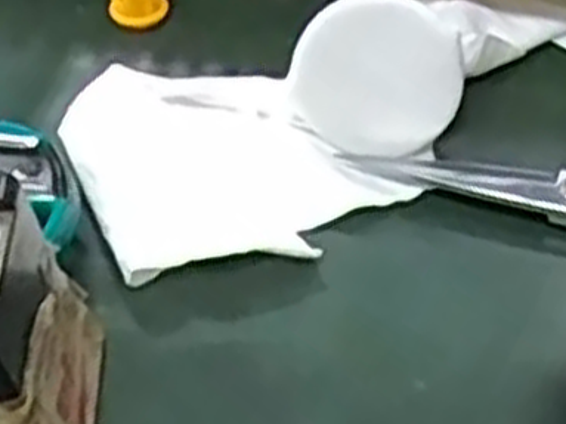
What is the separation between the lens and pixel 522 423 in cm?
31.1

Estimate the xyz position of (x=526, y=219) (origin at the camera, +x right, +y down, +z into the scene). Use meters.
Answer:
(0.076, 0.002, 0.352)

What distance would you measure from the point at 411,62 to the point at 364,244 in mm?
59

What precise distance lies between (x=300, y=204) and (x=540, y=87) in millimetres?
98

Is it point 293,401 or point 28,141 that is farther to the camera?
point 28,141

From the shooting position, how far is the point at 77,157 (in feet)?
1.21

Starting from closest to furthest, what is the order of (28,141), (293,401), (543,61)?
1. (293,401)
2. (28,141)
3. (543,61)

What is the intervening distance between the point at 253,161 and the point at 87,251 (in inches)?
2.32

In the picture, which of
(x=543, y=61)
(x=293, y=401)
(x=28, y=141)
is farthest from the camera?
(x=543, y=61)

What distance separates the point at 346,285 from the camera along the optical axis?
340 millimetres

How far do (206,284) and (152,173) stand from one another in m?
0.04

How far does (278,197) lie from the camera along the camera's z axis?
36.0cm

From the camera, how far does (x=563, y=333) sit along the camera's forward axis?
1.078 ft

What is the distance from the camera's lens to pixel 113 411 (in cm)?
32.0

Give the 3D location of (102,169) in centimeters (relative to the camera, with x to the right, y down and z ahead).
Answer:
(-5.6, -1.3, 36.2)

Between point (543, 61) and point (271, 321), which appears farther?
point (543, 61)

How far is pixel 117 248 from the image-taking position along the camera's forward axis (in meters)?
0.34

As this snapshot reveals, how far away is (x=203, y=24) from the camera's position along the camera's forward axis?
43.4 centimetres

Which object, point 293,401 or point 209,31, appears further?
point 209,31

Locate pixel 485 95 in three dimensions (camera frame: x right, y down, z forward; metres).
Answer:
(0.069, -0.040, 0.385)

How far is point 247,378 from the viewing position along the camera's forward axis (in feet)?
1.06

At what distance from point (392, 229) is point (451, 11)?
9.4 centimetres

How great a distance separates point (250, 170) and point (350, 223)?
0.04m
